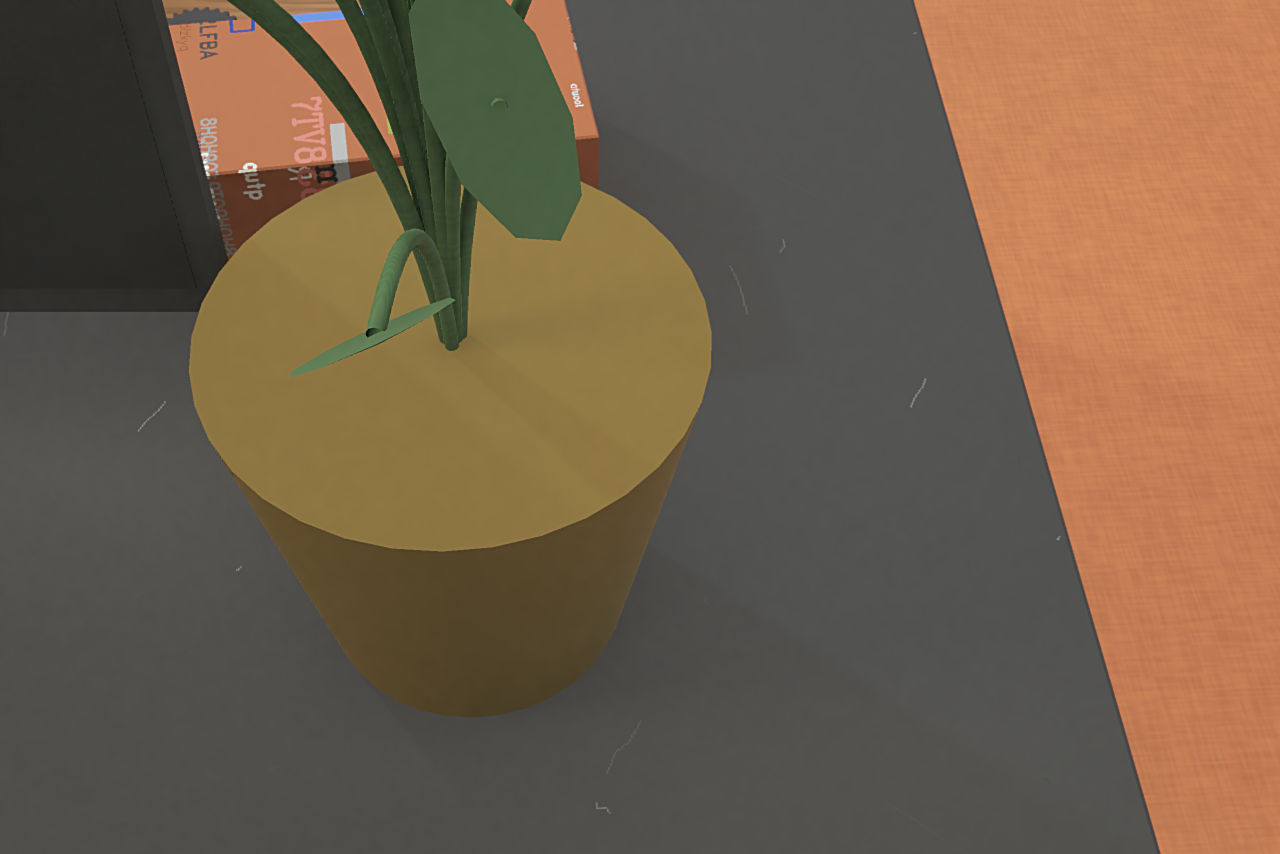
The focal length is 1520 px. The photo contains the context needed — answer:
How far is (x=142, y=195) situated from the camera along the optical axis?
1.405 feet

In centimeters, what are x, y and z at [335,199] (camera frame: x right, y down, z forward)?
(-9.0, -6.7, 44.9)

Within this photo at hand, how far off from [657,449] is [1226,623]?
39.19 inches

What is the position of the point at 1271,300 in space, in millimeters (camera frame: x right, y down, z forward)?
(616, -123, 1485)

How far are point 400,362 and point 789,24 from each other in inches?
14.75

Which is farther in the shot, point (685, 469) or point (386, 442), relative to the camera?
point (685, 469)

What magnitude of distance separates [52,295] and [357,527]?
15.0cm

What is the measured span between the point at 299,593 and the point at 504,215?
0.235 meters

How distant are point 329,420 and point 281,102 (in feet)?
0.753

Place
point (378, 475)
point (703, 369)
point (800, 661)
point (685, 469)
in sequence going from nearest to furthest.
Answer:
point (378, 475)
point (703, 369)
point (800, 661)
point (685, 469)

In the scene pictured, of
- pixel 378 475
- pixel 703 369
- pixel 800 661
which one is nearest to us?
pixel 378 475

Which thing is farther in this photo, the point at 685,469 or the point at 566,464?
the point at 685,469

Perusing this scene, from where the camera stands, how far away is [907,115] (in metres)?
0.677

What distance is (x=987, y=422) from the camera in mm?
570

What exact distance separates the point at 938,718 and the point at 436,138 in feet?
0.849

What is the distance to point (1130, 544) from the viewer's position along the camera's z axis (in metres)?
1.300

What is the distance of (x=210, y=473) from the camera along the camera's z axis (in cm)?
54.4

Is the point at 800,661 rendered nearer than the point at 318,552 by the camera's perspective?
No

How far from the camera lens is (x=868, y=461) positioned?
0.556 metres

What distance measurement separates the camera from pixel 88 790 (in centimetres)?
46.8

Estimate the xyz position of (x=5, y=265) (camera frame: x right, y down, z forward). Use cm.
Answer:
(-18.7, -4.8, 44.8)

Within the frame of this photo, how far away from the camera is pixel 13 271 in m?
0.450

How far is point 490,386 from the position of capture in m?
0.407
